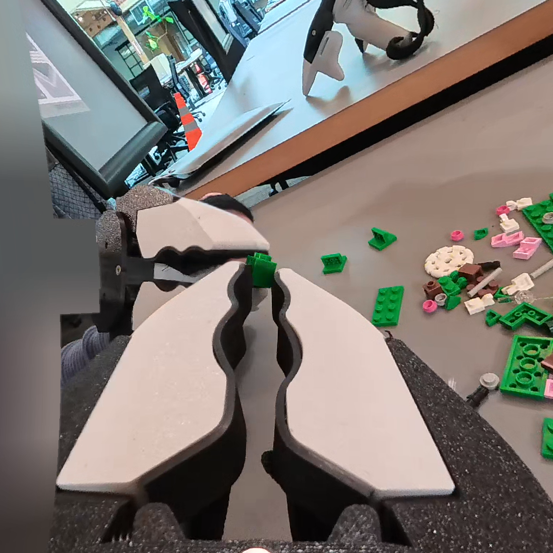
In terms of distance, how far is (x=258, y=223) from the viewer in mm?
456

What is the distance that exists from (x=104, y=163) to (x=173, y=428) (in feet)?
1.378

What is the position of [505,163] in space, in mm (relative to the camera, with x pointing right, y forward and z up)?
(174, 319, 85)

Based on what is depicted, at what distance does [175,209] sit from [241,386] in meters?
0.135

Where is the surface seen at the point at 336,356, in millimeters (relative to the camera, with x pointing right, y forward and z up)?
(13, 88, -19)

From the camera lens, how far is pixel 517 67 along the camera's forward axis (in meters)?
0.452

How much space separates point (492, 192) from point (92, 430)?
1.011 feet

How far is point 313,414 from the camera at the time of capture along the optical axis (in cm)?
7.4

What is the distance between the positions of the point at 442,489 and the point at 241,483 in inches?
6.69

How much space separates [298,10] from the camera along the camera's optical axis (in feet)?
7.332

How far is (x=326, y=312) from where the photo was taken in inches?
4.06

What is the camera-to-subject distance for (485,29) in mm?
423

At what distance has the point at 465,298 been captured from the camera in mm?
233

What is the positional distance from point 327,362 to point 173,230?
121 mm

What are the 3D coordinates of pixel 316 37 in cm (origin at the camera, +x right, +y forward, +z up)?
(4.6, 51.2, 29.1)

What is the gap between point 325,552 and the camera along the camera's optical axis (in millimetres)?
49

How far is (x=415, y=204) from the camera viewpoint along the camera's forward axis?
33.3cm
